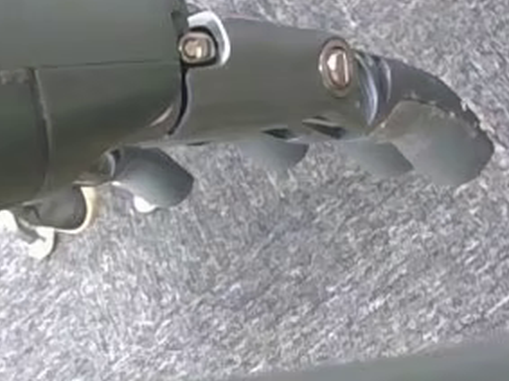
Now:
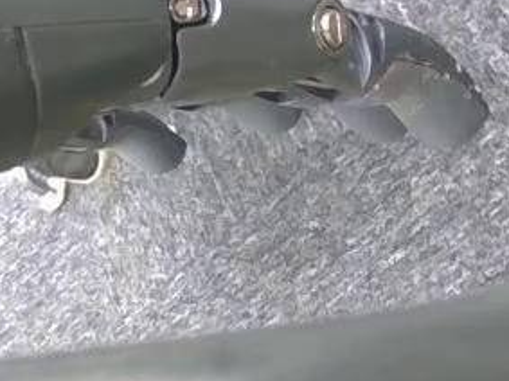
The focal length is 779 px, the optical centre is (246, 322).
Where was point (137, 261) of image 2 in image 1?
[124, 308]
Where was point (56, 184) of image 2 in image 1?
[45, 232]
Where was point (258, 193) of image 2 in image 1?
[241, 241]
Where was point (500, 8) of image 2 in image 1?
[472, 62]
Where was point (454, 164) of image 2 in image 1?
[430, 214]
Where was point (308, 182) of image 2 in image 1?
[290, 231]
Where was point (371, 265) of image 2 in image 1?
[351, 312]
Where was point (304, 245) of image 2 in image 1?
[287, 292]
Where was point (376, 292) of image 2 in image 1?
[357, 339]
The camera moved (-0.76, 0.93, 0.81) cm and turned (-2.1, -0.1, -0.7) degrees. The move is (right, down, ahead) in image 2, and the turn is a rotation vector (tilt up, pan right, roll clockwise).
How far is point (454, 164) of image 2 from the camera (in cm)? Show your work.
In image 1: (430, 214)
Lens distortion: small
With the camera's turn undone = (430, 214) rotated by (2.1, 0.1, 0.7) degrees = (434, 187)
Shift in y = 187 - 164 = 23 px
Pixels from centre = 187 - 322 = -135 px
Depth = (focal length * move down - pixels from centre * move ahead) / shift = (779 * 0.93 - (-135) * 0.81) / 23 = (724.47 - (-109.35)) / 23 = 833.82 / 23 = 36.3 cm
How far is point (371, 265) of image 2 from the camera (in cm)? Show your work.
In image 1: (351, 312)
Lens distortion: small
With the camera's turn undone = (351, 312) rotated by (2.1, 0.1, 0.7) degrees = (353, 285)
Shift in y = 285 - 265 = 20 px
Pixels from centre = 285 - 322 = -37 px
Depth = (focal length * move down - pixels from centre * move ahead) / shift = (779 * 0.93 - (-37) * 0.81) / 20 = (724.47 - (-29.97)) / 20 = 754.44 / 20 = 37.7 cm
